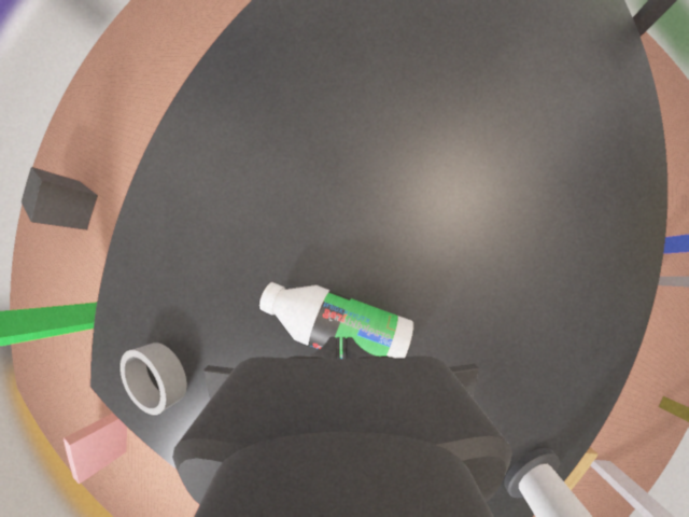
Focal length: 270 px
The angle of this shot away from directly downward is 6°.
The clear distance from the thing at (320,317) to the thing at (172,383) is 17.2 cm.
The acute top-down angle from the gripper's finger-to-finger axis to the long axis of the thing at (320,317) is 21°.
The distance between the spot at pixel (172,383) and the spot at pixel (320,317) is 23.5 cm.
